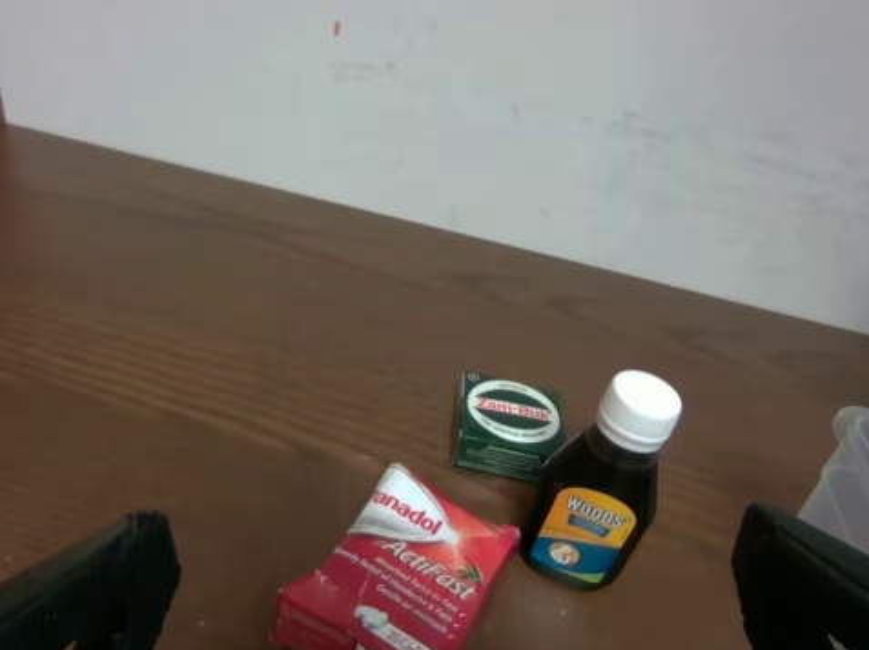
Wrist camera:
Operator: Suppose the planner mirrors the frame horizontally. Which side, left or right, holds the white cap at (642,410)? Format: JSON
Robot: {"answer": "left"}
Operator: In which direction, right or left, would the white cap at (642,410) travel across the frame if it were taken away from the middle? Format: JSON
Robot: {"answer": "right"}
